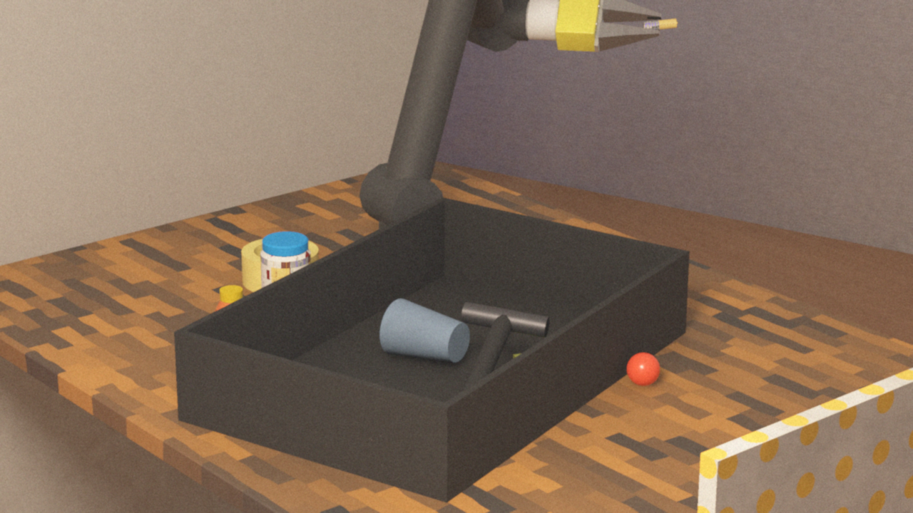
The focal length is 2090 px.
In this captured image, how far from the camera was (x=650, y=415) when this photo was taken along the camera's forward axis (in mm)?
2618

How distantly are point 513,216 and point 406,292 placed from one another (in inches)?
7.39

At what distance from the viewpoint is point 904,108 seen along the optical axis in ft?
16.000

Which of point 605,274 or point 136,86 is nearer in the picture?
point 605,274

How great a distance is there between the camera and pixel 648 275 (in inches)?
107.88

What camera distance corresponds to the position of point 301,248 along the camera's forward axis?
9.190 ft

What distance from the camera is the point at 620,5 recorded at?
10.578 ft

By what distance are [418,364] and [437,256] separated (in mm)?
308

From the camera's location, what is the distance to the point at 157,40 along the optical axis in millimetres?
3163

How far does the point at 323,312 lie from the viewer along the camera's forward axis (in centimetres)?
280.6

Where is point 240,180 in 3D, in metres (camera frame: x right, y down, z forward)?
(-0.345, -0.122, 3.338)

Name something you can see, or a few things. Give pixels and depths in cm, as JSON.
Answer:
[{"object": "cup", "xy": [422, 333], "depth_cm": 272.2}, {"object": "battery", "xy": [661, 24], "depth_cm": 320.7}]

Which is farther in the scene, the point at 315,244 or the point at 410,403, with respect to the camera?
the point at 315,244

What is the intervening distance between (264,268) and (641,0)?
253.1 cm

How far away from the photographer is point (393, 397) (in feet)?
7.850

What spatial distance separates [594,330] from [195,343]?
49.9cm

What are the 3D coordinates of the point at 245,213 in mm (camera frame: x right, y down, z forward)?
(-336, -69, 3314)

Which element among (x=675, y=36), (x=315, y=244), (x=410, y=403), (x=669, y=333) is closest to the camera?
(x=410, y=403)
